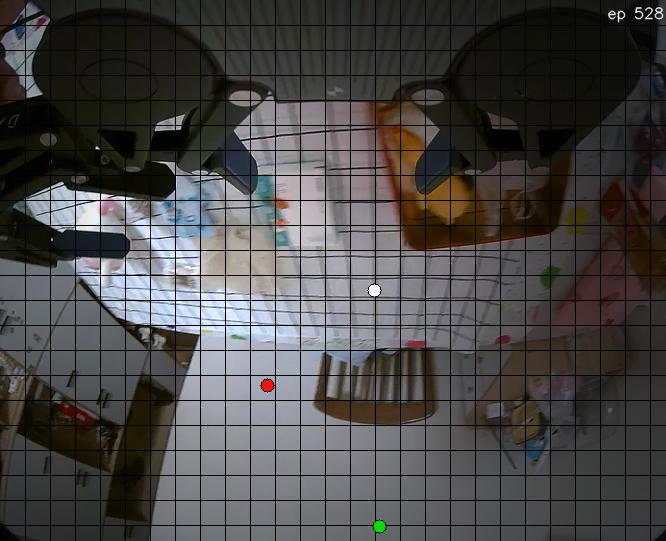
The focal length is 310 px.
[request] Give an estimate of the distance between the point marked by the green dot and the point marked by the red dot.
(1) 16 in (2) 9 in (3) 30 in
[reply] 3
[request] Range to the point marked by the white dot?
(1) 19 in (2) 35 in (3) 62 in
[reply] 1
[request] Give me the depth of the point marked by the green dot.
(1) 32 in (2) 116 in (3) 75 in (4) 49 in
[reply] 1
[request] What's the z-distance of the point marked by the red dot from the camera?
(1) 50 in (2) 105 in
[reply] 1
